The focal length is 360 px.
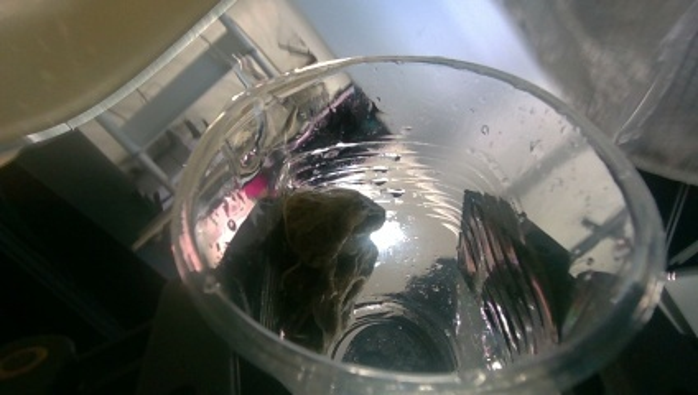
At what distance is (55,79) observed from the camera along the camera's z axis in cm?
9.9

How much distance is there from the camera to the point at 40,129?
0.09 m

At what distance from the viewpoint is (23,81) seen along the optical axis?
9.5 centimetres

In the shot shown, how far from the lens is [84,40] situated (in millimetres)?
102

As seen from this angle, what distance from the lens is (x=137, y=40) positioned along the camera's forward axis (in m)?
0.11

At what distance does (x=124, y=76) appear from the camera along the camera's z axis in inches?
3.93

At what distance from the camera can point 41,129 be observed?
85mm

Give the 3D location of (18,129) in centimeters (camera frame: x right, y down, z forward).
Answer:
(-8.6, -1.8, 9.2)

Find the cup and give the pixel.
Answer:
(412,229)

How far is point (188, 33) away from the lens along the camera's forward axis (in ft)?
0.37
